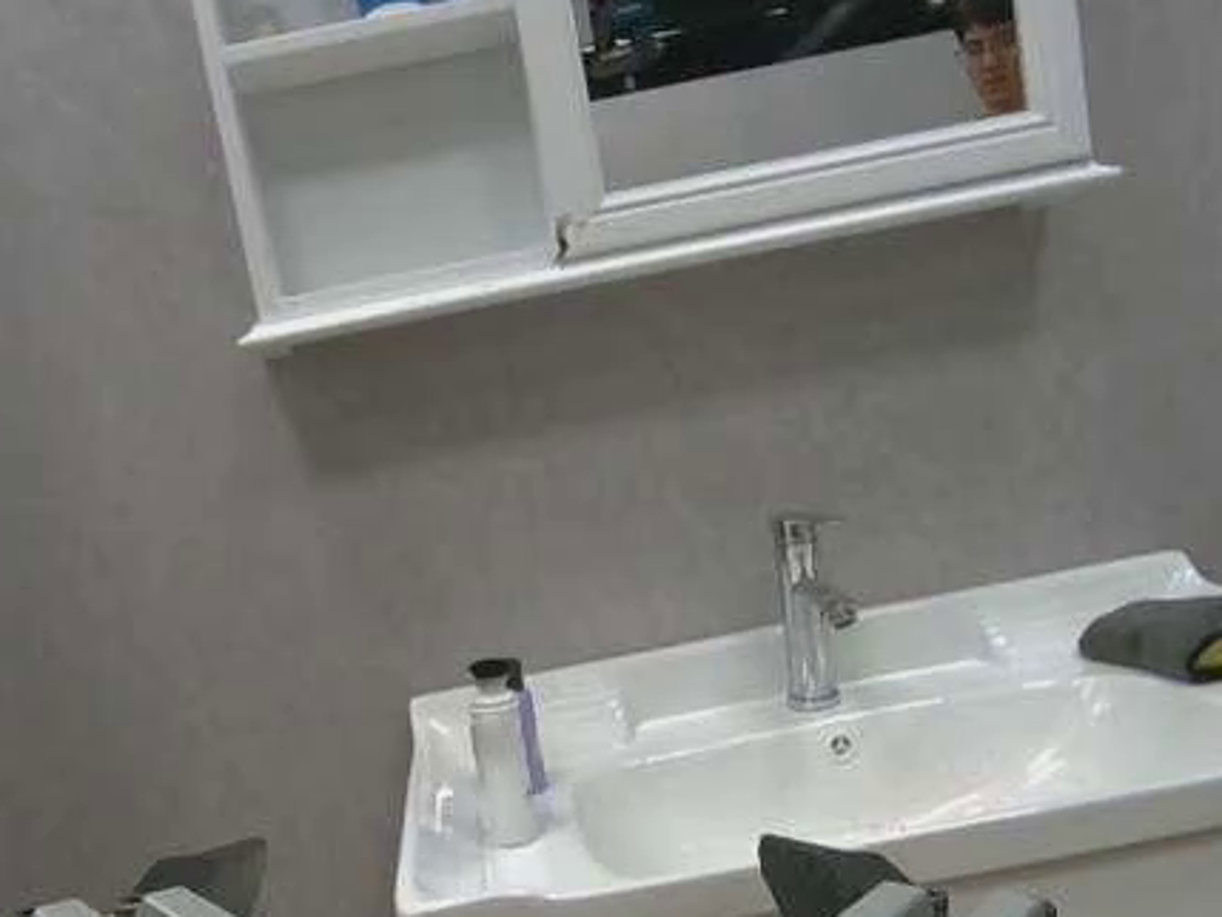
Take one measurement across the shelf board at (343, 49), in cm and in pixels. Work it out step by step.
Physical span: about 26.0 cm
Edge pixels: (230, 73), (514, 15)
Apparent span = sqrt((514 - 230)^2 + (73 - 15)^2) = 290 px
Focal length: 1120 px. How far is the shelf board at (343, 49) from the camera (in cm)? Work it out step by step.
Depth = focal length * physical span / apparent span = 1120 * 26.0 / 290 = 100.4 cm
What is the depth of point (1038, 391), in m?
1.12
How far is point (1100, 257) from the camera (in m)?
1.10
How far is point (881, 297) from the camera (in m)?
1.11
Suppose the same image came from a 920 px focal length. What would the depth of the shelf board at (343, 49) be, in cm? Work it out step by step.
Depth = focal length * physical span / apparent span = 920 * 26.0 / 290 = 82.5 cm
